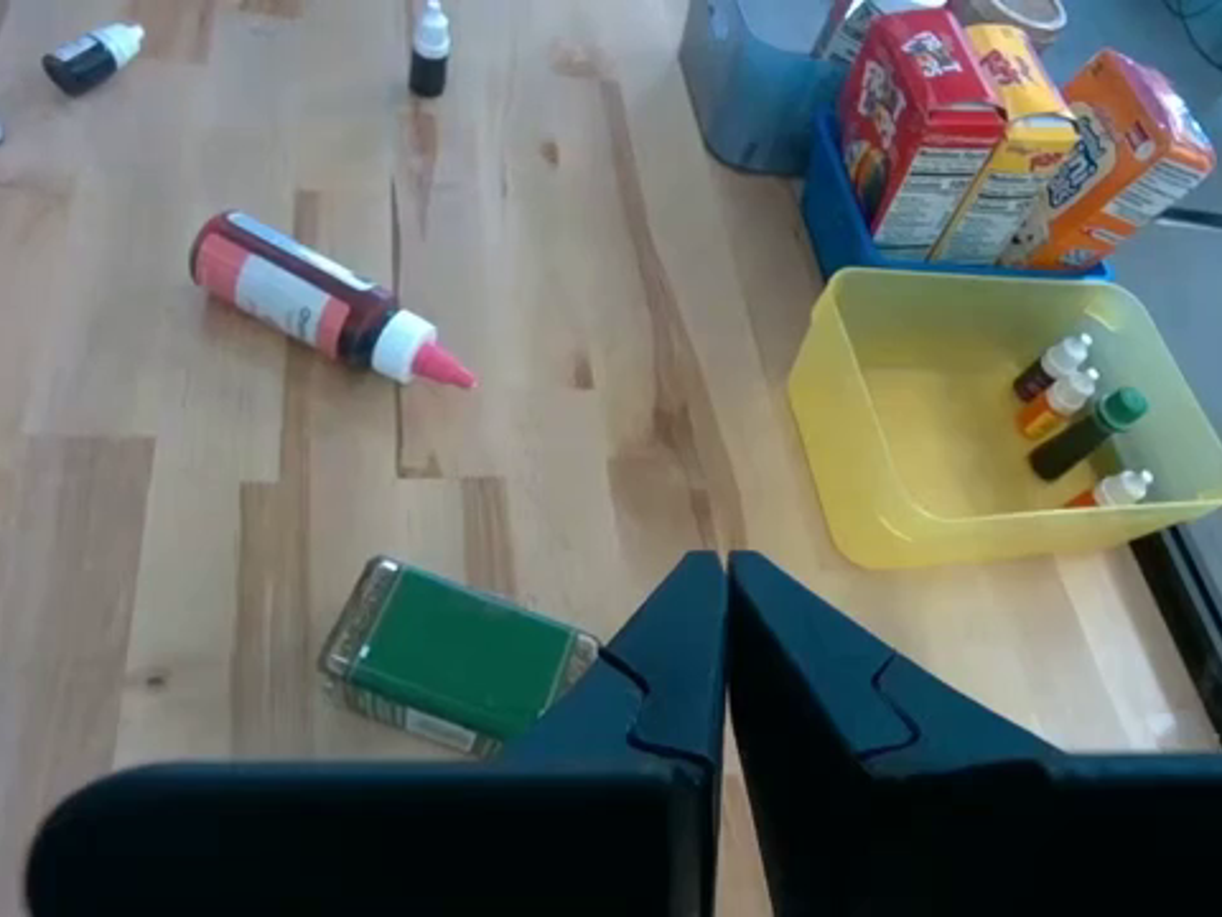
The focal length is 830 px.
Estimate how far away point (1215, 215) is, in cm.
216.6
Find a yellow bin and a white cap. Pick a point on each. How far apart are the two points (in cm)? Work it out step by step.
Yellow bin: at (925, 340), depth ≈ 42.2 cm
White cap: at (431, 42), depth ≈ 41.7 cm
Offset in the image plane ≈ 29.4 cm
Depth offset = 42.2 − 41.7 = 0.5 cm
Total distance = √(offset in the image plane² + depth offset²) = √(29.4² + 0.5²) = 29.4 cm
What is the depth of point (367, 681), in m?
0.249
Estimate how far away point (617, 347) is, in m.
0.392
